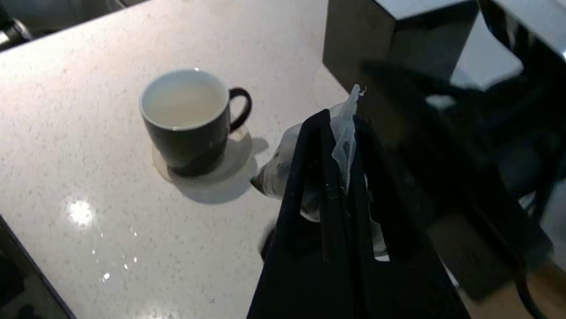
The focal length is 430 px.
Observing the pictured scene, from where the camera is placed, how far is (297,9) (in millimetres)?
695

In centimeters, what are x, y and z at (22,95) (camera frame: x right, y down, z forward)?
(-33.6, -8.2, 56.0)

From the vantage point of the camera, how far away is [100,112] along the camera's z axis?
0.550m

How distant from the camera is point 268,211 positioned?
47.3 cm

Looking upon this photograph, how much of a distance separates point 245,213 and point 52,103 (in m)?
0.296

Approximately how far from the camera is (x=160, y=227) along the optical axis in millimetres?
454

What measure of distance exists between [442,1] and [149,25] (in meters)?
0.430

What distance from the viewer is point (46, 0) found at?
169.3 centimetres

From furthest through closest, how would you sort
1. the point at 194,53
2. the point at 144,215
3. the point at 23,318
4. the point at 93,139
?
the point at 194,53
the point at 93,139
the point at 144,215
the point at 23,318

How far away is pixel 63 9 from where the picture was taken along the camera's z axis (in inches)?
69.04

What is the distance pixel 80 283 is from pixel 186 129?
0.577ft

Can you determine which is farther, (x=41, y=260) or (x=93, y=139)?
(x=93, y=139)

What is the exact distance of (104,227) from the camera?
45.2 centimetres

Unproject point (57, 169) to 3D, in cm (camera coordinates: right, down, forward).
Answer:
(-25.5, 1.1, 49.3)

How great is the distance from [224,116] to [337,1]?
0.683ft

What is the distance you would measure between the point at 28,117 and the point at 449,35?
1.700ft

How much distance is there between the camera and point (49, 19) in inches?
68.77

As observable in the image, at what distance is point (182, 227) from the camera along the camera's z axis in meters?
0.456

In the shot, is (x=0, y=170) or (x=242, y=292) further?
(x=0, y=170)

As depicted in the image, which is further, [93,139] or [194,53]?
[194,53]

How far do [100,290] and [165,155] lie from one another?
14.4 cm

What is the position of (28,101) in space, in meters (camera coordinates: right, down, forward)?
(-0.324, -0.074, 0.554)

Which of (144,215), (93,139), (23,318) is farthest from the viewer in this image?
(93,139)
